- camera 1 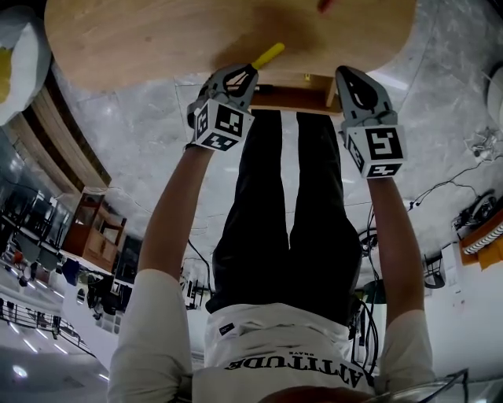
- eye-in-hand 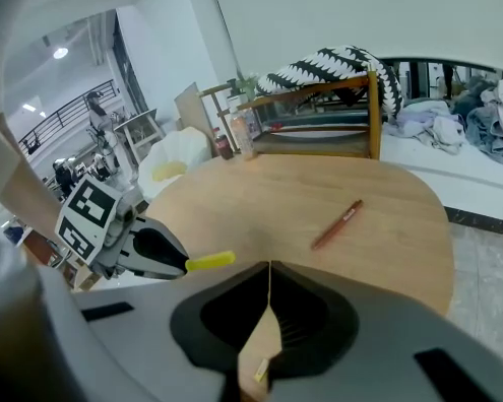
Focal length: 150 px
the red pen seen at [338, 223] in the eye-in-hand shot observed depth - 25.3 cm.
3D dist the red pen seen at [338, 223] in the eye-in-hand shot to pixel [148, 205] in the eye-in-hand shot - 190.7 cm.
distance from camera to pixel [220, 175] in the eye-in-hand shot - 62.6 cm.
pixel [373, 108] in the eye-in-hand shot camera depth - 29.0 cm.
